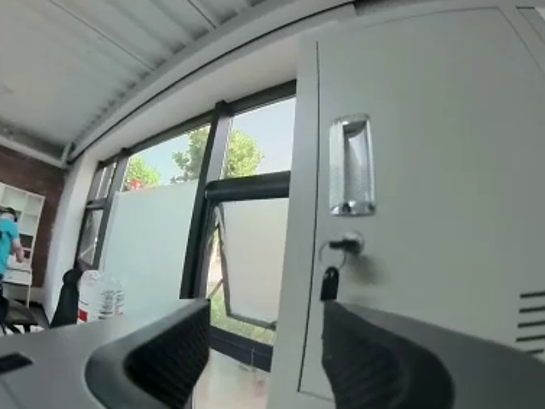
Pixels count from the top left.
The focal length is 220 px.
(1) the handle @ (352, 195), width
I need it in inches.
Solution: approximately 1.6 in
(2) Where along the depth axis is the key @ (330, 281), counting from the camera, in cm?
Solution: approximately 17.5 cm
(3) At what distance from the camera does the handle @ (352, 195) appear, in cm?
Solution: approximately 19.0 cm
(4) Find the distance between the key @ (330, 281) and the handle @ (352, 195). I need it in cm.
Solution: approximately 7.8 cm
